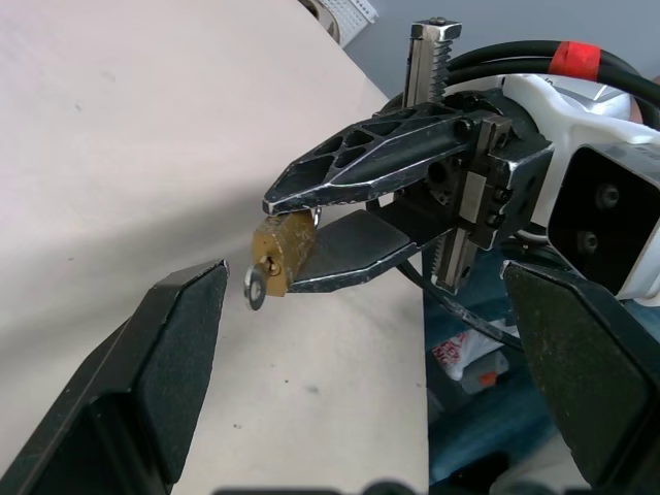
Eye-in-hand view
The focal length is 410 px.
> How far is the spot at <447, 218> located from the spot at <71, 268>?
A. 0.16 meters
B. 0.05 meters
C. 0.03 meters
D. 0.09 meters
A
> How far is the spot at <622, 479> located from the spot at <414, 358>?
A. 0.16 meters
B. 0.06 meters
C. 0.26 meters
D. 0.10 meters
C
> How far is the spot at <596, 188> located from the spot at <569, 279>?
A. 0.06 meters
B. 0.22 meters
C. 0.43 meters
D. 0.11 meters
A
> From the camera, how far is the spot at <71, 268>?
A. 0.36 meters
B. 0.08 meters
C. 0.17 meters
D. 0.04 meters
C
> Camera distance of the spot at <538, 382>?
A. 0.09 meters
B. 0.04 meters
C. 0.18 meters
A
